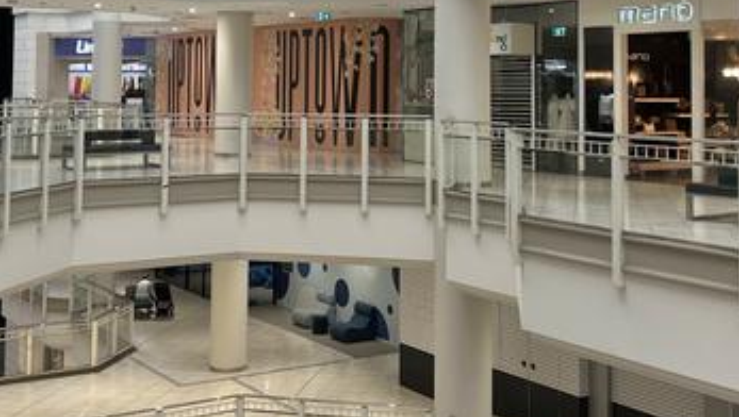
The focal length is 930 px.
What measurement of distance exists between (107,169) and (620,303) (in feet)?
23.3

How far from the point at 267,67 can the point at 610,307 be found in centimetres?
1728

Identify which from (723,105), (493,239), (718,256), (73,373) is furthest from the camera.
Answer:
(73,373)

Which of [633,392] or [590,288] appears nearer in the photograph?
[590,288]

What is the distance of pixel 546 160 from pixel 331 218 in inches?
174

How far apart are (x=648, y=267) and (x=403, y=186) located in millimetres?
5075

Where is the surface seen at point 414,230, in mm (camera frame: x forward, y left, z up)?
(12559, -602, -293)

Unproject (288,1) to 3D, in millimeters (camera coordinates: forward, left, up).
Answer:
(15844, 1385, 3561)

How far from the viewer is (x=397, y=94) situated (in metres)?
20.2

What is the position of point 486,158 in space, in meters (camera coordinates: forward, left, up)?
(10.73, -1.35, 0.58)

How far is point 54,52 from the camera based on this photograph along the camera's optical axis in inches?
1237

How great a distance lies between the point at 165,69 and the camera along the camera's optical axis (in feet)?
102

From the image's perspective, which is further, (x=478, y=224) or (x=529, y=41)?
(x=529, y=41)

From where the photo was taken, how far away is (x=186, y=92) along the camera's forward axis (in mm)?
29654

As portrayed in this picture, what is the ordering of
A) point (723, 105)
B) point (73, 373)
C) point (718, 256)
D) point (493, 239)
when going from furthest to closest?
point (73, 373) → point (723, 105) → point (493, 239) → point (718, 256)

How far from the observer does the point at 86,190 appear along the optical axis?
11875mm

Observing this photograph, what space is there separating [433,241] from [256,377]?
22.8 feet

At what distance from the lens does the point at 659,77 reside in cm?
1524

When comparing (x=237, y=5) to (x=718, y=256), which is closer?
(x=718, y=256)

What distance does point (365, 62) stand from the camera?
20638 millimetres

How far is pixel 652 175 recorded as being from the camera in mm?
7948

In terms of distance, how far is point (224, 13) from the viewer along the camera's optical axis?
59.6 ft

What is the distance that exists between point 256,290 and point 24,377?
29.9ft
